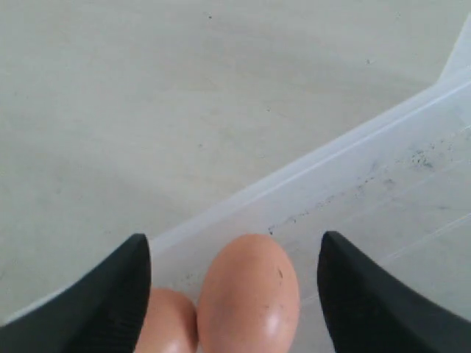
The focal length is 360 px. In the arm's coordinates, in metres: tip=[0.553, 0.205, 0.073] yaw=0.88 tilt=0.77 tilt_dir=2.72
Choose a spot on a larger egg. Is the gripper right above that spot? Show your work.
Larger egg: at (249, 295)
Where the gripper would land: (247, 265)
Error right in the picture ≈ 0.001 m
Error up in the picture ≈ -0.011 m
Picture right, in the arm's axes = (cos(yaw), sin(yaw)) = (cos(0.88), sin(0.88)) = (0.637, 0.771)
Picture up, in the arm's axes = (-sin(yaw), cos(yaw)) = (-0.771, 0.637)
Move = error right · picture right + error up · picture up = 0.001 · (0.637, 0.771) + (-0.011) · (-0.771, 0.637) = (0.009, -0.006) m
Target = tip + move = (0.553, 0.205) + (0.009, -0.006) = (0.562, 0.199) m
Length of the move = √(0.009² + (-0.006)²) = 0.011 m
Lined up (within 0.02 m)? 0.011 < 0.02, so yes
